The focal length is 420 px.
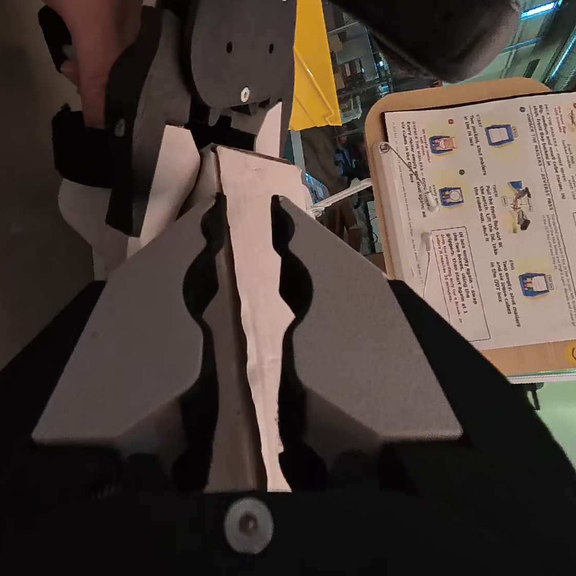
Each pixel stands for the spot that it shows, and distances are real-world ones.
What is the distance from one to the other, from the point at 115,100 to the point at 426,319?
108mm

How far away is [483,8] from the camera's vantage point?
9.5 cm

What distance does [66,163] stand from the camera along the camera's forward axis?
142 millimetres

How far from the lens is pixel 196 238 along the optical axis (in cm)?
10.7

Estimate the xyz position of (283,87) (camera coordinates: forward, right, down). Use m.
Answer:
(0.187, -0.003, -0.097)

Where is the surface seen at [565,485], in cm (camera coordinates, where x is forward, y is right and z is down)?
(6.5, 3.8, 2.6)

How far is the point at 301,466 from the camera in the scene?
0.151 metres

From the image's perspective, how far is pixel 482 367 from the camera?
8.0cm

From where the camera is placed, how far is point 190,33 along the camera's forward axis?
0.116 meters

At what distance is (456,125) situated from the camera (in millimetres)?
495

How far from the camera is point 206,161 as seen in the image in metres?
0.155

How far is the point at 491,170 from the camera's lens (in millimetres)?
493

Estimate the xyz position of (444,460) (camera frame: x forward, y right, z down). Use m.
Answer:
(0.067, 0.022, 0.024)
